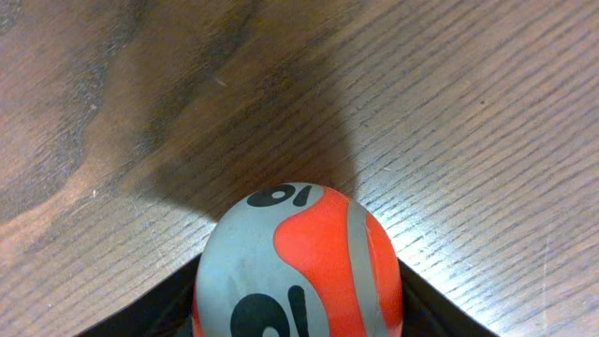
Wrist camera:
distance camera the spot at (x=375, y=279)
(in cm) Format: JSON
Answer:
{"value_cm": 7}
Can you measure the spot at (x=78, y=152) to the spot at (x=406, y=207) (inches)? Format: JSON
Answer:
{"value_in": 5}
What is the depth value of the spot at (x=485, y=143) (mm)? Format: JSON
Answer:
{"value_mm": 105}
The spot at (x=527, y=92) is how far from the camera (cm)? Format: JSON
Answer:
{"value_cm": 10}
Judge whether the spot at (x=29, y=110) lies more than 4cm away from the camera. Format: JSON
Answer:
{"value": true}
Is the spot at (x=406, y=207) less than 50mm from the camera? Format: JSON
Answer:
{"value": false}
